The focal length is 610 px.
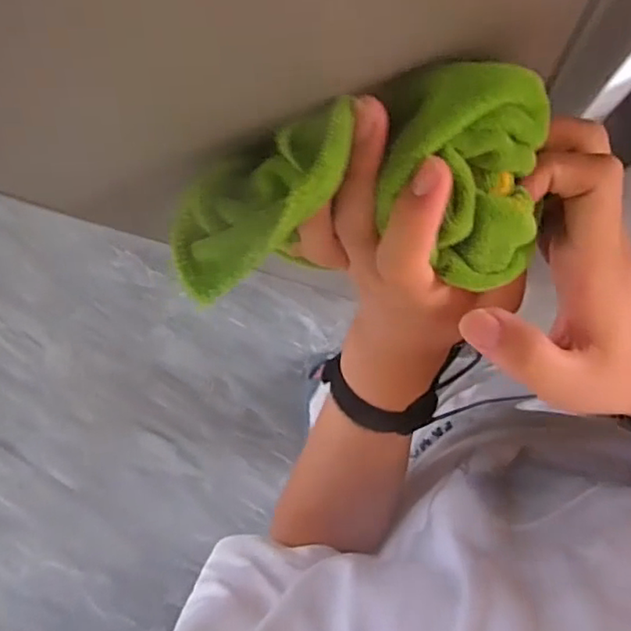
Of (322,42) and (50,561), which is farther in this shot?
(50,561)

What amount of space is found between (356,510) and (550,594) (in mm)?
178

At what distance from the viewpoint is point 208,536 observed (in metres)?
1.387

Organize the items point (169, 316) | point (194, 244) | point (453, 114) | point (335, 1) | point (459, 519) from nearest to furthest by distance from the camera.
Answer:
point (453, 114) < point (194, 244) < point (459, 519) < point (335, 1) < point (169, 316)

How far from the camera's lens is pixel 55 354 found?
1.480m

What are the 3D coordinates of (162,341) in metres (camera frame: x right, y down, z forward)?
(-0.354, 0.061, 1.419)

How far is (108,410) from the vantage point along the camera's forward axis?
145.9 cm

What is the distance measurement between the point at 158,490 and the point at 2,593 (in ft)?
1.536

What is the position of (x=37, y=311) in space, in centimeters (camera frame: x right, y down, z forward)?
(-68.6, -0.9, 150.9)

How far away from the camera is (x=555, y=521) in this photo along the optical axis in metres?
0.324

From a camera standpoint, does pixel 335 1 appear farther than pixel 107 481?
No

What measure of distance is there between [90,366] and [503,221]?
4.508ft

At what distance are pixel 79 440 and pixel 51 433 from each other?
67mm

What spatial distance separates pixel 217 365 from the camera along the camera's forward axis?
54.82 inches

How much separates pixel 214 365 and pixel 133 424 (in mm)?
254

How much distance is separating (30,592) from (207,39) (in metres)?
1.386

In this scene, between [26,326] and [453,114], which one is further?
[26,326]

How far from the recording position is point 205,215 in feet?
0.820

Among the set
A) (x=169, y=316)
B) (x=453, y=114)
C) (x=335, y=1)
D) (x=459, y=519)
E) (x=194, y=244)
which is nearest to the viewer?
(x=453, y=114)

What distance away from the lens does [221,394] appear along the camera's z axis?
54.99 inches

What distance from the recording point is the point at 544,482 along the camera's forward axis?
0.364m

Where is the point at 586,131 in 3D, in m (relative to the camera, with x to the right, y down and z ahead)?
(0.119, -0.081, 0.269)

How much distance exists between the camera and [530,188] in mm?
255
